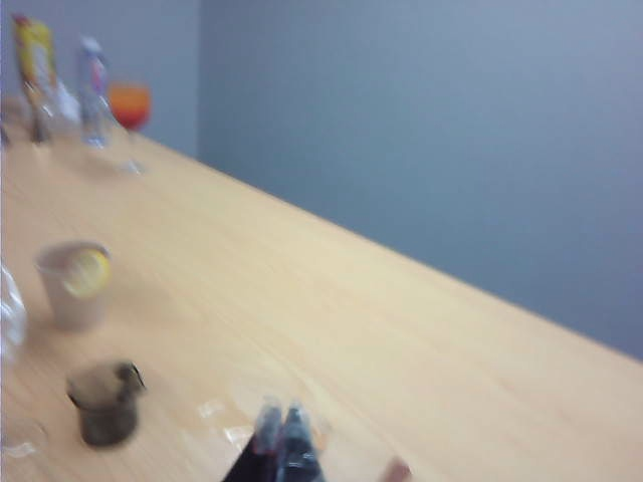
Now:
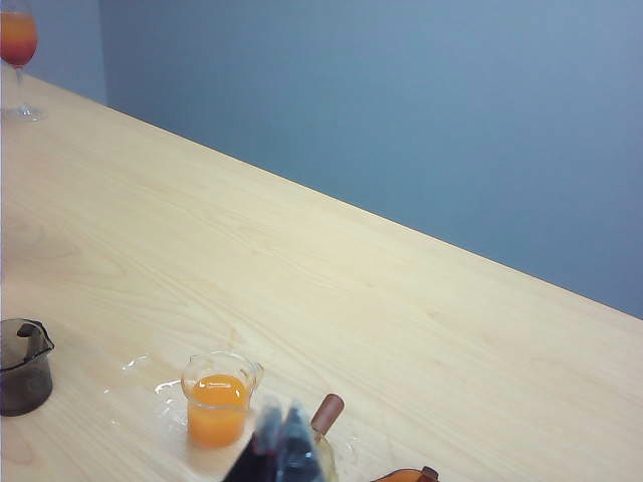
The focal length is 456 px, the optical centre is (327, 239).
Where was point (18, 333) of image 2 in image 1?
[116, 376]
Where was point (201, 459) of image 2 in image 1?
out of view
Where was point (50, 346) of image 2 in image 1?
[141, 389]
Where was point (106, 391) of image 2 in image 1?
[184, 433]
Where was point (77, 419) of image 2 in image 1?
[158, 459]
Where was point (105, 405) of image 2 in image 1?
[183, 448]
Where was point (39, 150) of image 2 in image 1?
[142, 203]
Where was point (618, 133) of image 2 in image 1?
out of view
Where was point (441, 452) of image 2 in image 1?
out of view
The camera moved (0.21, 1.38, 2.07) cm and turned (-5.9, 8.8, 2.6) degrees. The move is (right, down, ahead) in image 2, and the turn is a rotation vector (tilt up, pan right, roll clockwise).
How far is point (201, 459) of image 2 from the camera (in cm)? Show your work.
Match in image 1: out of view, so can't triangulate
Depth ~ 38.2 cm
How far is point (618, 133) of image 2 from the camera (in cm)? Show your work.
Match in image 1: out of view, so can't triangulate
Depth ~ 108.0 cm
